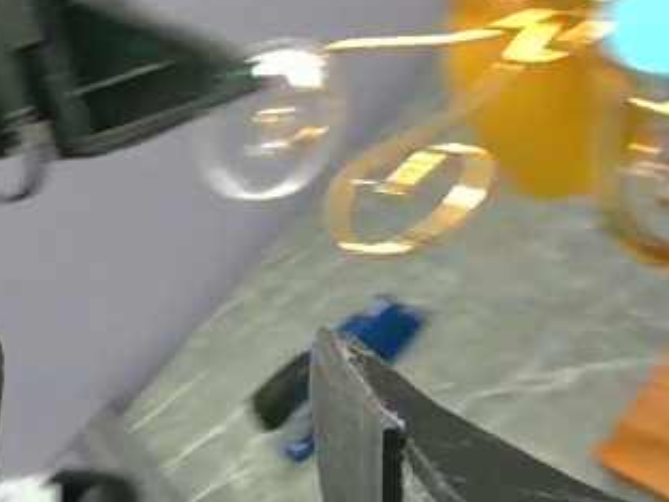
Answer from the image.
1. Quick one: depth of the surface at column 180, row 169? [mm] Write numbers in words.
Nine hundred three millimetres.
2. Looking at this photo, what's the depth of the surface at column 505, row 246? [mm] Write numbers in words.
Seven hundred fifty-five millimetres.
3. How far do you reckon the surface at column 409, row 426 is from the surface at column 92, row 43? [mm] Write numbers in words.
Three hundred twenty-six millimetres.
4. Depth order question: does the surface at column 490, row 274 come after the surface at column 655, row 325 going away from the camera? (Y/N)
Y.
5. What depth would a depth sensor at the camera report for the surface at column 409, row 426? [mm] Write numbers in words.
Ninety-seven millimetres.
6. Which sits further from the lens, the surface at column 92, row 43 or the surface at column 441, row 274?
The surface at column 441, row 274.
